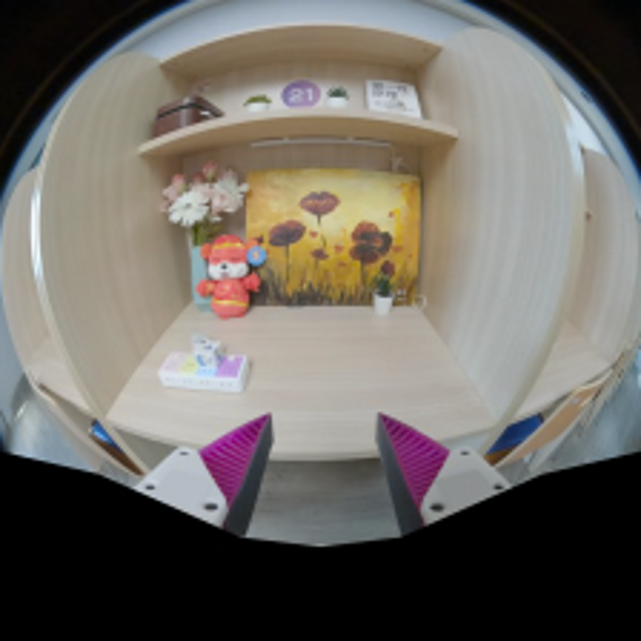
Which is at less depth: point x=361, y=485 or point x=333, y=224? Return JSON.
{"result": "point x=333, y=224"}
In this picture, how far from the camera is point x=490, y=404? Give it in cm. Return JSON.
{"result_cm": 36.0}
Determine the distance from point x=361, y=485 to point x=490, y=404. Give it in cm. Return JSON.
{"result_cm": 83.3}
